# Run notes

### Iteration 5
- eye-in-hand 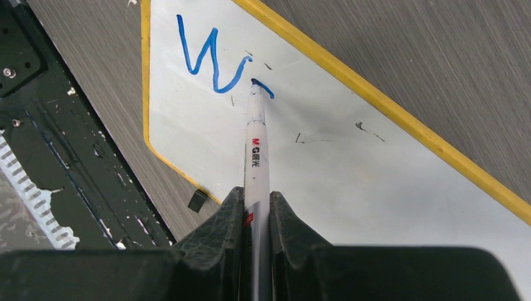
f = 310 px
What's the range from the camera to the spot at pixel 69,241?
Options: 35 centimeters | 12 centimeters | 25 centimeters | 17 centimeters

35 centimeters

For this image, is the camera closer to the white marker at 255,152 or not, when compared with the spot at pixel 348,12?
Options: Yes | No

Yes

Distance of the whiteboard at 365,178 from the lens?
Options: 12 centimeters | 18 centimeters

18 centimeters


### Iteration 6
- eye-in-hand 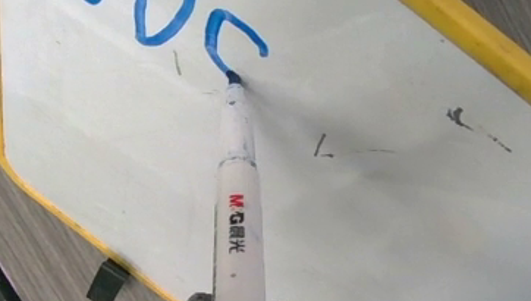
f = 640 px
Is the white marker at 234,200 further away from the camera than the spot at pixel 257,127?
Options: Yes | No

No

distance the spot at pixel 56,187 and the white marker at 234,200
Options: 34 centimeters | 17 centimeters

17 centimeters


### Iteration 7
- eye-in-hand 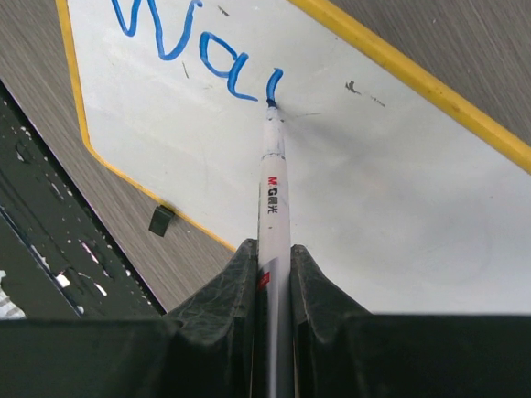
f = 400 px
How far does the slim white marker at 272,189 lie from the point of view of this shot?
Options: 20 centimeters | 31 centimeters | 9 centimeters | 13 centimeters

13 centimeters

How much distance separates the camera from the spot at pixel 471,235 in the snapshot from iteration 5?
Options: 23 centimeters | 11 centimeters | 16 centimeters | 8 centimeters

16 centimeters

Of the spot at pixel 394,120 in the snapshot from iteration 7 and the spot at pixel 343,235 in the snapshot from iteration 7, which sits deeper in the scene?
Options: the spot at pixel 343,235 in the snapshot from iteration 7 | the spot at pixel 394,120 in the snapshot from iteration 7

the spot at pixel 343,235 in the snapshot from iteration 7

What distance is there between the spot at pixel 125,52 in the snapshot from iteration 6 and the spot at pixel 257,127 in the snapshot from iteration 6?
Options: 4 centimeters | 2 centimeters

4 centimeters

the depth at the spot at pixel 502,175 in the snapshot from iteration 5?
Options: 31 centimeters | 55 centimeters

31 centimeters

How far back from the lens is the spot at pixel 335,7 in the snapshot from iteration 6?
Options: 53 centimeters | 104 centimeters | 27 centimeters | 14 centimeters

14 centimeters

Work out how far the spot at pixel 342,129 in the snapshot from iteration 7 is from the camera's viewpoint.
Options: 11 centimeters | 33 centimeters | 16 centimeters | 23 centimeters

16 centimeters

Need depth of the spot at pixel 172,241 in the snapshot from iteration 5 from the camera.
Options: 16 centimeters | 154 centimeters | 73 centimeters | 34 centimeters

34 centimeters

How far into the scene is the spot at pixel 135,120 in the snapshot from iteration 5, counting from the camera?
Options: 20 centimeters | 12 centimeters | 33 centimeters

33 centimeters

